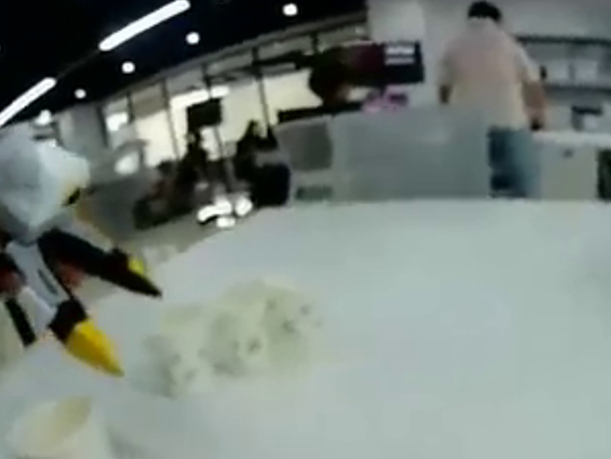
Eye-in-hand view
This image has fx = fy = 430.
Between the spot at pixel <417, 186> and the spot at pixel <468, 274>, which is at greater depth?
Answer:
The spot at pixel <417, 186>.
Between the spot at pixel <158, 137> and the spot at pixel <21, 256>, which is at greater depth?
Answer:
The spot at pixel <158, 137>.
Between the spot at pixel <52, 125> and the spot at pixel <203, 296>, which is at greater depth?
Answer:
The spot at pixel <52, 125>.
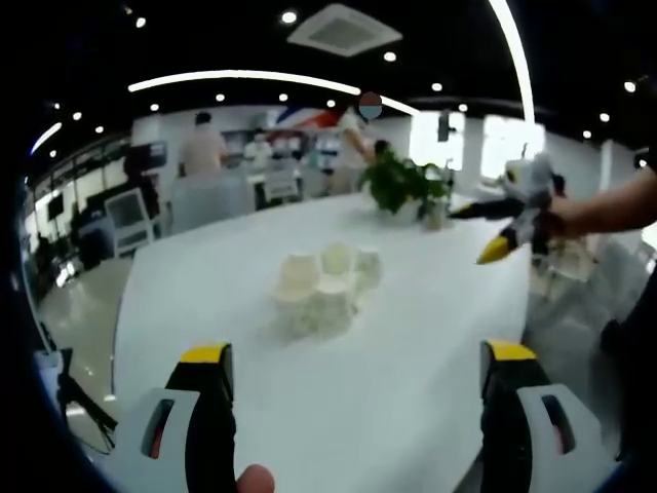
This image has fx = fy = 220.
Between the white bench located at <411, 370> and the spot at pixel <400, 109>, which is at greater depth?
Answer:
The spot at pixel <400, 109>.
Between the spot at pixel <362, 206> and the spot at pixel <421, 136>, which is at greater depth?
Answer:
The spot at pixel <421, 136>.
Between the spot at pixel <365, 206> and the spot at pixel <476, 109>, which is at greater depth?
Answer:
The spot at pixel <476, 109>.
